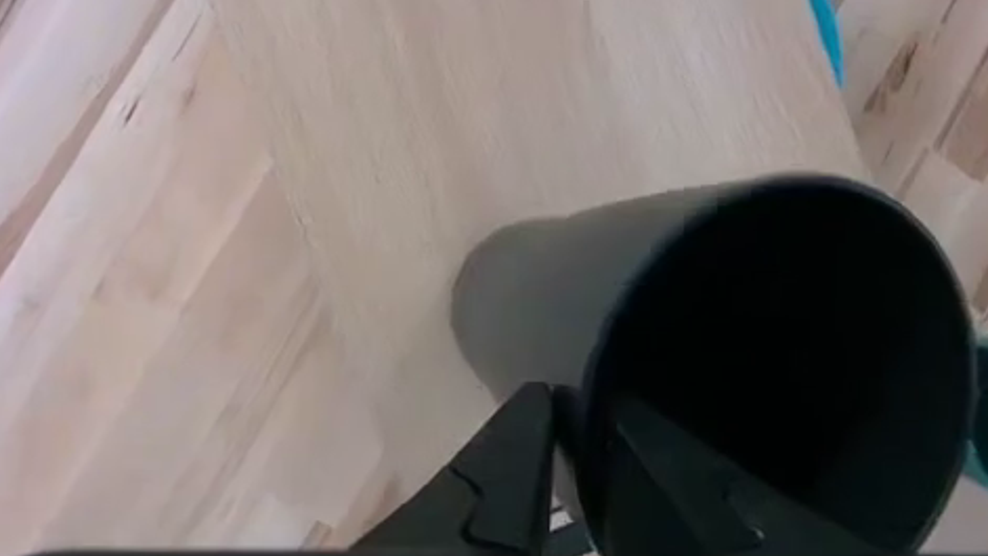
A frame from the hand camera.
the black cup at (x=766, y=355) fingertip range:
5 cm
